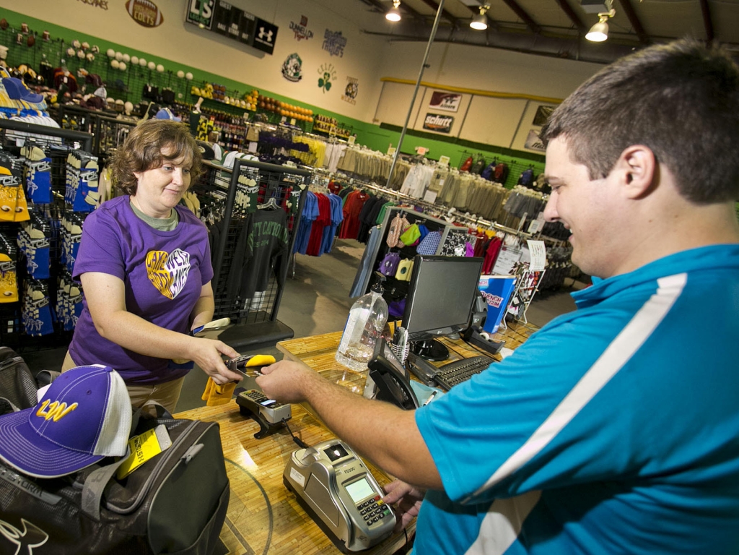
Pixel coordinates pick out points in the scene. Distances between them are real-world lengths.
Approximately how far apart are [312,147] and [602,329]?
1019 cm

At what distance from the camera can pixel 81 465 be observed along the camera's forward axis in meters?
0.79

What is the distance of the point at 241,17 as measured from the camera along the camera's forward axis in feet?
32.2

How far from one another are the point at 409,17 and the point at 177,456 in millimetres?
14091

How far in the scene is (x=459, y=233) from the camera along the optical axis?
4.49 meters

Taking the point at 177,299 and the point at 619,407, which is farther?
the point at 177,299

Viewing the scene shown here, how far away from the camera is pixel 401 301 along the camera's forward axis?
419cm

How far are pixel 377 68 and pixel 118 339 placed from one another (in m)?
14.9

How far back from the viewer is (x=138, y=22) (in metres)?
8.40

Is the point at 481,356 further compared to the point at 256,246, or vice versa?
the point at 256,246

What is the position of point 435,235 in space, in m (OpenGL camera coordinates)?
(0.71, 0.45, -4.30)

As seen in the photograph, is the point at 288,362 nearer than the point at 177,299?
Yes

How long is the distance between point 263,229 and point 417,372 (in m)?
2.06

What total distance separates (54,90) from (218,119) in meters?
3.12

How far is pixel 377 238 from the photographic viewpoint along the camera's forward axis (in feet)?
15.5

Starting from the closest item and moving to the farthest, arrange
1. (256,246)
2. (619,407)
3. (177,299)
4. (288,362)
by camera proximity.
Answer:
(619,407)
(288,362)
(177,299)
(256,246)

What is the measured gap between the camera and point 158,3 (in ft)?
28.0

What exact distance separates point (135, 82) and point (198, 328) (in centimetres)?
949

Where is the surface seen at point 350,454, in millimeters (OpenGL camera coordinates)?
(-56, -516, -1171)

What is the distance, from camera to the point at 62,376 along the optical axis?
0.89m

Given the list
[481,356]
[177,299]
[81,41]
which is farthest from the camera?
[81,41]

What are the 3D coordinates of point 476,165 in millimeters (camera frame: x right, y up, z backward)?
(3171, 3320, -11844)

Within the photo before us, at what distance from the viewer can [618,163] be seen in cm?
64
